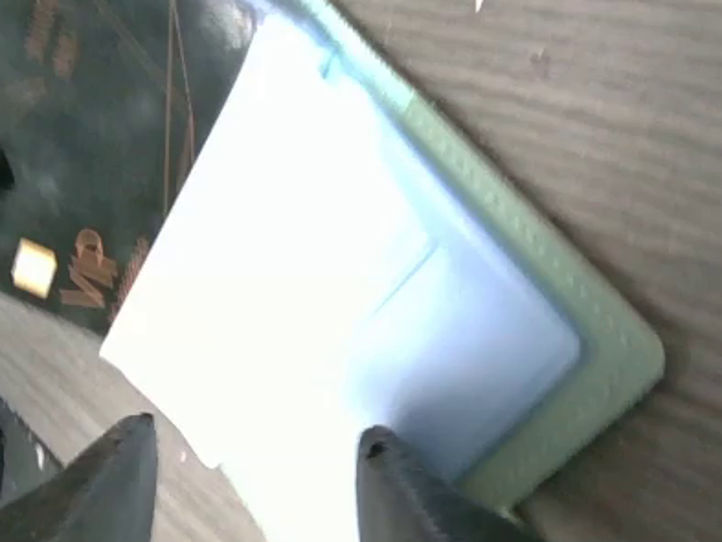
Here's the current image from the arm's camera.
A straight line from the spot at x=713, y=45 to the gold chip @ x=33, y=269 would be 14.1 cm long.
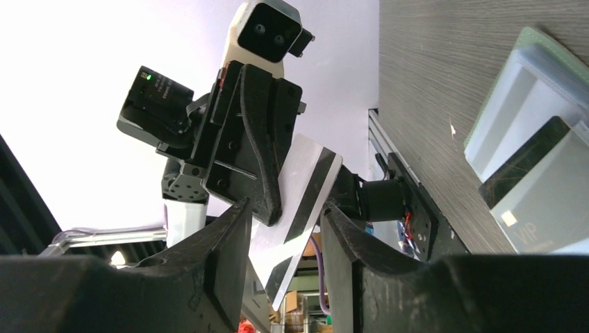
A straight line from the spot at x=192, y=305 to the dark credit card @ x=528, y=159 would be 19.7 cm long.
